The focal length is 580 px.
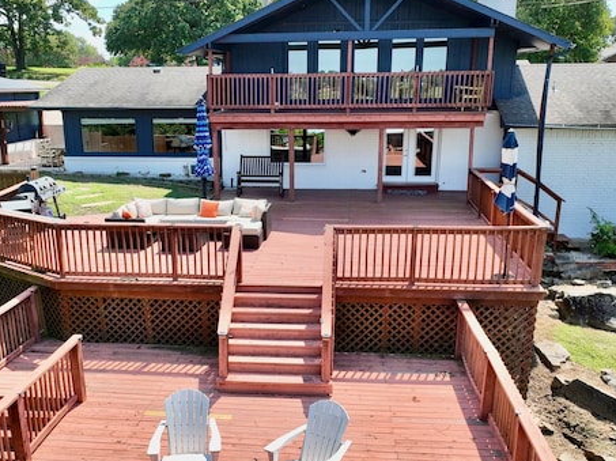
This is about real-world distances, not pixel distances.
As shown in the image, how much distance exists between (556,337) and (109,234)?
9.42 meters

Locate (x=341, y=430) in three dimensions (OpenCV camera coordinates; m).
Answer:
(0.36, 2.15, 6.23)

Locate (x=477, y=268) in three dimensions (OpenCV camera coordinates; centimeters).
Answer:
(285, 65, 999)

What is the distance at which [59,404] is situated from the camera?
7350 mm

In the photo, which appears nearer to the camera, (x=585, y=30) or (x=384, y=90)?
(x=384, y=90)

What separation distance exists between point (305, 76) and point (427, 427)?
977cm

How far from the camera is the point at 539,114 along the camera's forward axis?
16784mm

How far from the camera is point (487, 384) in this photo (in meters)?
7.47

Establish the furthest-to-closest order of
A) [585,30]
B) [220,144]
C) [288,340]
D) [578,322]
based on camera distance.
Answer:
1. [585,30]
2. [220,144]
3. [578,322]
4. [288,340]

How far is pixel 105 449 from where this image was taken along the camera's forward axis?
6.75 meters

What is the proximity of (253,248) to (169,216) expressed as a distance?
230cm

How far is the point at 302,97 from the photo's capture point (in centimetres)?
1575

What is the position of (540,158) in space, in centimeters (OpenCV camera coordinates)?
(617, -191, 1606)

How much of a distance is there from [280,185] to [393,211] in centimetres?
362

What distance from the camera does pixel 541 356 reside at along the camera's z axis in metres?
11.7

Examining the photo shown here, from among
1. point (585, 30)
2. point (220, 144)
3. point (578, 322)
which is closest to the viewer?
point (578, 322)

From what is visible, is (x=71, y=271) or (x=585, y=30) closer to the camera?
(x=71, y=271)

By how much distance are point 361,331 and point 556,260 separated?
8634 mm

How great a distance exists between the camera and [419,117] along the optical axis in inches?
587

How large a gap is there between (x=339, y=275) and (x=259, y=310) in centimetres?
144

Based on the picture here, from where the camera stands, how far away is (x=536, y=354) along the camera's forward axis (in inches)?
465

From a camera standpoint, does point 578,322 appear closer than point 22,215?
No

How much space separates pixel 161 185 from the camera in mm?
20853
